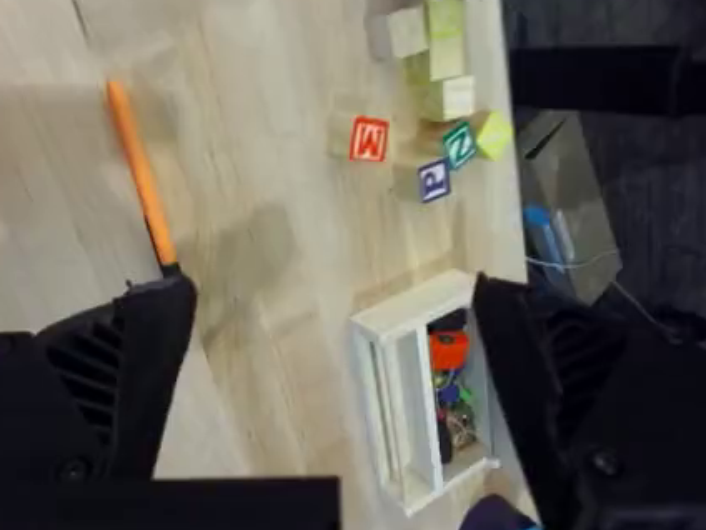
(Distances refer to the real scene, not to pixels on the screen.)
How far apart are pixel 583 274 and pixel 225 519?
2098 mm

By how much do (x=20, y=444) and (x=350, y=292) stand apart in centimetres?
37.2

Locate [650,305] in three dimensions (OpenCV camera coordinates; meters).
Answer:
(1.190, 0.163, 2.494)

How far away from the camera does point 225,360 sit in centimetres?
43.1

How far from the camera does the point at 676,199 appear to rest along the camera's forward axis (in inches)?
94.03

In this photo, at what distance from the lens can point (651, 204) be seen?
2305mm

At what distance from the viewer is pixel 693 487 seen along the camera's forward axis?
10.5 centimetres

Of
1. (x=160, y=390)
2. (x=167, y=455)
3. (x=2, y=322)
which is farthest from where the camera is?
(x=167, y=455)

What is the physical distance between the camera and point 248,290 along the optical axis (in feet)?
1.400

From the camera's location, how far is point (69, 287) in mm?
358

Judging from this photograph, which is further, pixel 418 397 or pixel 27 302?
pixel 418 397

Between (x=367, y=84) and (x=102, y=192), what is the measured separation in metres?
0.198

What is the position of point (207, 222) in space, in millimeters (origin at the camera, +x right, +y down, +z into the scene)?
(-96, -28, 396)

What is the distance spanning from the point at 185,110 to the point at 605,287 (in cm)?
202.6

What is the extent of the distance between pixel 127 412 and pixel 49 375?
0.72 inches

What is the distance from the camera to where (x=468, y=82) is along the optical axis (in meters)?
0.450

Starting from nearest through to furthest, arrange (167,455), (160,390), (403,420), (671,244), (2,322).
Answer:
(160,390)
(2,322)
(167,455)
(403,420)
(671,244)

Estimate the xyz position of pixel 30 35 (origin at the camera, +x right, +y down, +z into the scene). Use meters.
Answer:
(-0.170, -0.121, 0.313)

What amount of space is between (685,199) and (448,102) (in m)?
2.326

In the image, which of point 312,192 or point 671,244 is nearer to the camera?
point 312,192

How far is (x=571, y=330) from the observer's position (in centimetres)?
15.2

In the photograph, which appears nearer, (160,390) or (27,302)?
(160,390)

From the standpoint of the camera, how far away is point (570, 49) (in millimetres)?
1500
